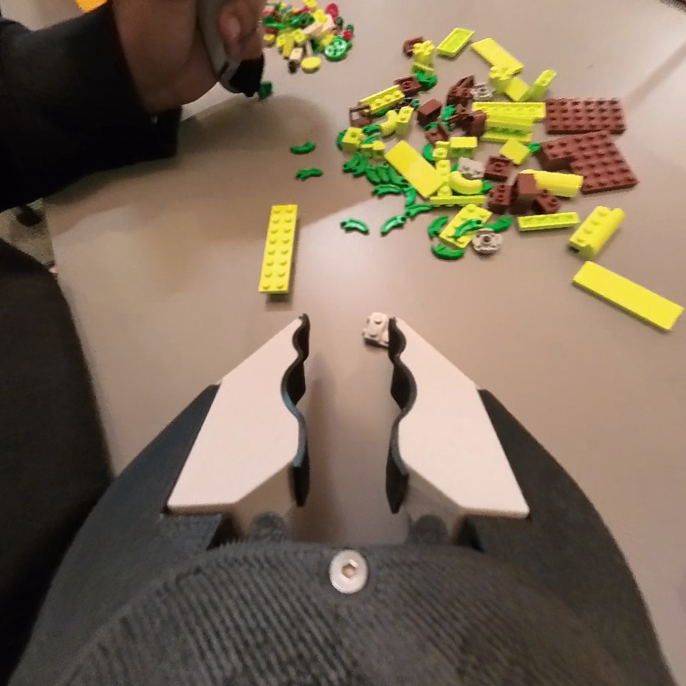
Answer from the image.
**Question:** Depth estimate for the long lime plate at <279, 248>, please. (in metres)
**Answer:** roughly 0.195 m

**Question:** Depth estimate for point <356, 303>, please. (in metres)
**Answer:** roughly 0.185 m

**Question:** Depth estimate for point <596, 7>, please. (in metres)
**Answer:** roughly 0.271 m

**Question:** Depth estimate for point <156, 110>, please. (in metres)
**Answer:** roughly 0.243 m

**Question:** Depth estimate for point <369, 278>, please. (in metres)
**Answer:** roughly 0.190 m

